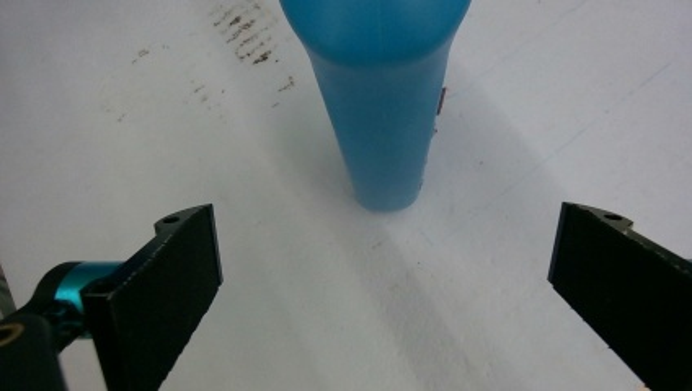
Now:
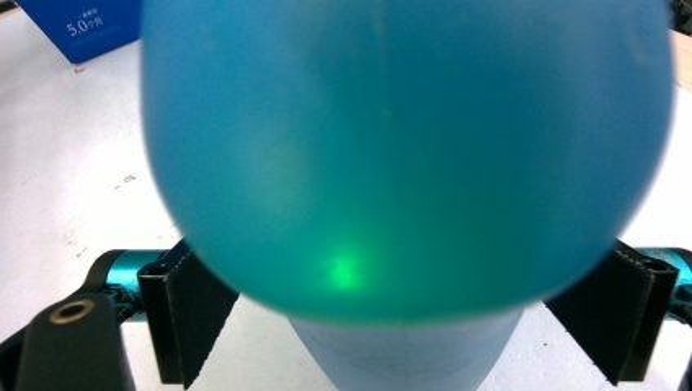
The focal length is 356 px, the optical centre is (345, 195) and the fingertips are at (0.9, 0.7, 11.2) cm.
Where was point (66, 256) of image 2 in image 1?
[108, 121]
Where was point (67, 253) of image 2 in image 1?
[109, 119]
